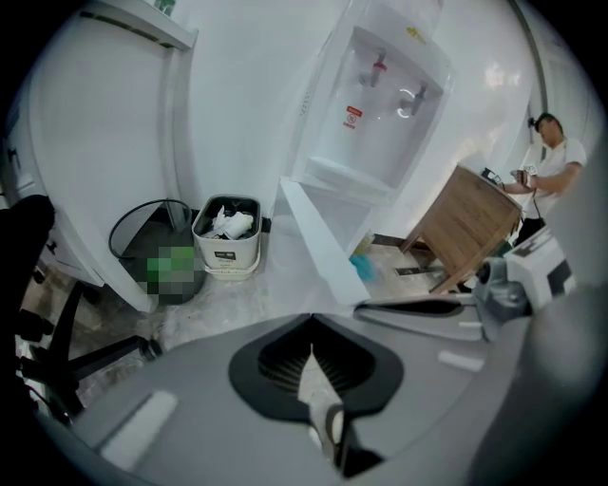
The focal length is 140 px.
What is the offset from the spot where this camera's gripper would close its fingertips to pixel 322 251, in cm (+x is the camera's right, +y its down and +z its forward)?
(1.2, -4.5, 4.9)

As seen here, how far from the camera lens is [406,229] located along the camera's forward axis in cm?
85.1

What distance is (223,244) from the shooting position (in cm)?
34.1

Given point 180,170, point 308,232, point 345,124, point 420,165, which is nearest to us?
point 308,232

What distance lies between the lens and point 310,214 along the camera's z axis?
20.7 cm

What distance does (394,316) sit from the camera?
3.52 inches

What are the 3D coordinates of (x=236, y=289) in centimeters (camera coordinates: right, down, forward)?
(-23.5, 16.1, 45.1)

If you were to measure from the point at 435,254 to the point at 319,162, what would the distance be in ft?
3.040

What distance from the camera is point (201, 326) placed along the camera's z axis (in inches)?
13.40

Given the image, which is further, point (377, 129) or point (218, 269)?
point (218, 269)

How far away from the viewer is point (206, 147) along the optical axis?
14.76 inches

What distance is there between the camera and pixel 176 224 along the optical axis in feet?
1.647

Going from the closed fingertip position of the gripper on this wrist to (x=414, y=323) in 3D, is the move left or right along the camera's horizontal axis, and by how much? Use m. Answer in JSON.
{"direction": "right", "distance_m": 0.066}

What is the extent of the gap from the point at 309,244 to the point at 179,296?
46.7cm

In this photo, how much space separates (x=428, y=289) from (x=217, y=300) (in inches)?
45.16

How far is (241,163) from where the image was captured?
444mm

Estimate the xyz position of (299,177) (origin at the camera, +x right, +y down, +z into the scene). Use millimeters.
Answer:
(-11, -137, 279)

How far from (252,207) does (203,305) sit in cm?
39.0

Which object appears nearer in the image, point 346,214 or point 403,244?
point 346,214

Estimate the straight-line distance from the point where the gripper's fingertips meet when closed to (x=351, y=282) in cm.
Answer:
4.7

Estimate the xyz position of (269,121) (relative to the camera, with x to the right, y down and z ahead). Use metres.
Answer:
(-0.112, -0.386, 0.364)

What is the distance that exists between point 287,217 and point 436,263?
1.399 meters

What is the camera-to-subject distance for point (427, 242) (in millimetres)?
754

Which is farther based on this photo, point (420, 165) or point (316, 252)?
point (420, 165)

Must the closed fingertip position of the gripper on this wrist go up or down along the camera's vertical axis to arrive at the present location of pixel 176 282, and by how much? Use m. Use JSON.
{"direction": "down", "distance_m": 0.065}

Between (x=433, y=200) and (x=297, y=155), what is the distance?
37.20 inches

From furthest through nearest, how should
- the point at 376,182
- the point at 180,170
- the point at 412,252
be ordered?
the point at 412,252 > the point at 180,170 > the point at 376,182
